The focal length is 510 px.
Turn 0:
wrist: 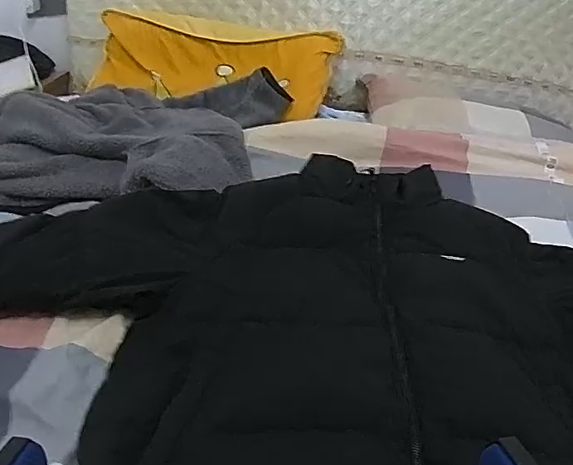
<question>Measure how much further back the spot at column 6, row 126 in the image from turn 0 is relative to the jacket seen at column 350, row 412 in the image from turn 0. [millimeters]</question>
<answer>Approximately 484 millimetres.</answer>
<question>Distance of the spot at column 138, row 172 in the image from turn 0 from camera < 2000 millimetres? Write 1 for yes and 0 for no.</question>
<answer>1</answer>
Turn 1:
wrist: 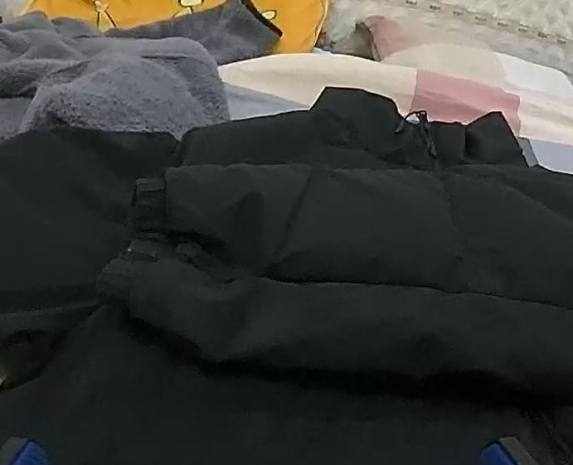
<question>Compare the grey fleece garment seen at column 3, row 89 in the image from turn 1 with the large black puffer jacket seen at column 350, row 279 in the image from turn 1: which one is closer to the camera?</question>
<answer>The closer one is the large black puffer jacket.</answer>
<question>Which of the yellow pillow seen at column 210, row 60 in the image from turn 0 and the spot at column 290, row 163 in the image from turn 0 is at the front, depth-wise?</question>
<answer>That's the spot at column 290, row 163 in the image from turn 0.</answer>
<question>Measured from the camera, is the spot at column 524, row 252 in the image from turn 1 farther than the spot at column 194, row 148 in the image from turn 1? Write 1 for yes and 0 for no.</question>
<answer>0</answer>
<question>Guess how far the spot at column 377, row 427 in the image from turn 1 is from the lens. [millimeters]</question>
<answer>209 millimetres from the camera.</answer>
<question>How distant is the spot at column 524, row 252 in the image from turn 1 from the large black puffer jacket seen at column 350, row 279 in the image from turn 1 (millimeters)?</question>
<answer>About 104 millimetres apart.</answer>
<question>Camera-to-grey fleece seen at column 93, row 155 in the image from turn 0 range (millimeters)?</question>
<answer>Approximately 836 millimetres.</answer>
